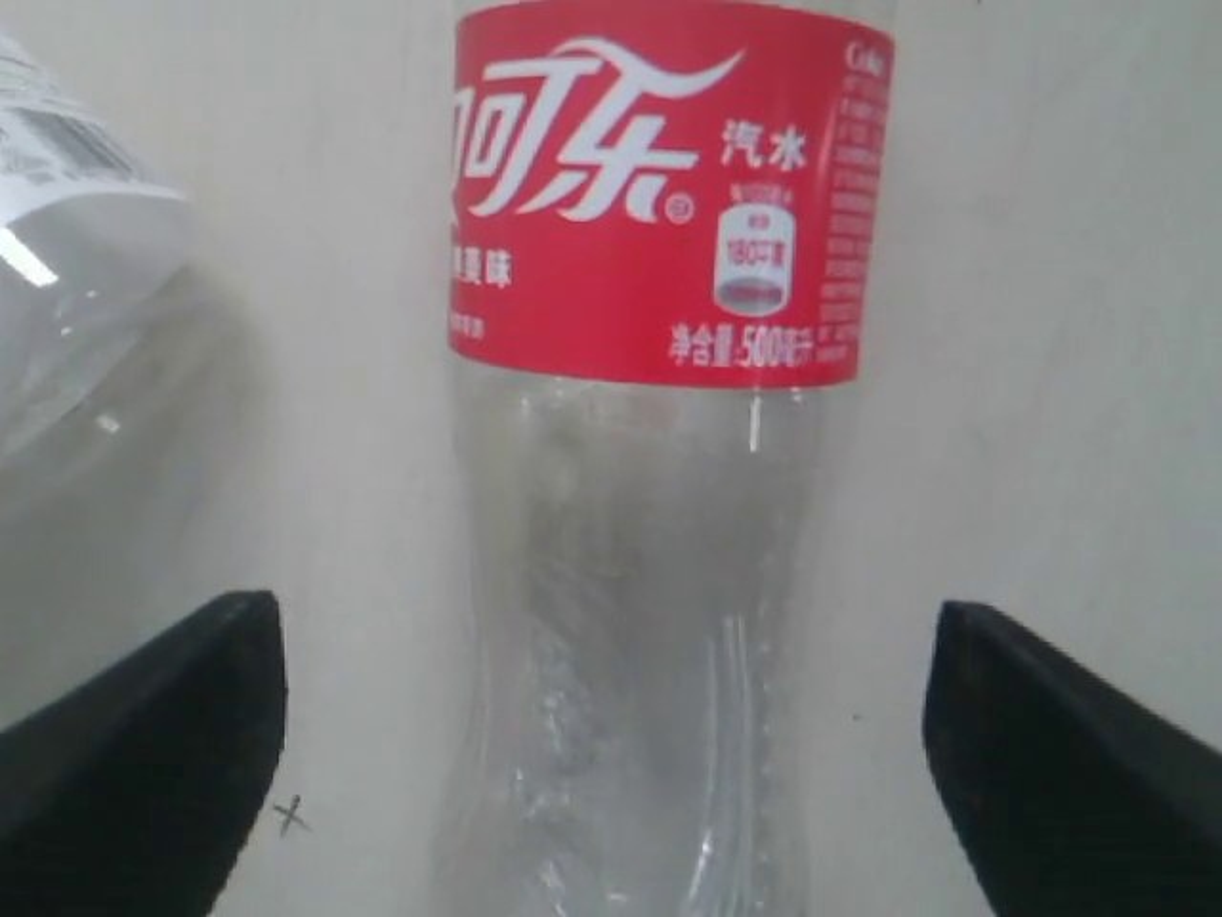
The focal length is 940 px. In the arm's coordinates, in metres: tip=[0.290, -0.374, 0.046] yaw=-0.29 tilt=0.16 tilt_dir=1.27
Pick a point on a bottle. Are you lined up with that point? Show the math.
Bottle: at (640, 478)
Where the gripper would land: (615, 515)
Gap right in the picture: about 0.005 m
Gap up in the picture: about 0.008 m
Picture right, in the arm's axes = (cos(yaw), sin(yaw)) = (cos(-0.29), sin(-0.29)) = (0.958, -0.286)
Picture up, in the arm's axes = (-sin(yaw), cos(yaw)) = (0.286, 0.958)
Move = gap right * picture right + gap up * picture up = 0.005 * (0.958, -0.286) + 0.008 * (0.286, 0.958) = (0.007, 0.006) m
Goal = tip + move = (0.290, -0.374) + (0.007, 0.006) = (0.297, -0.368) m
Length of the move = sqrt(0.007^2 + 0.006^2) = 0.009 m
Lined up (within 0.02 m)? 0.009 < 0.02, so yes
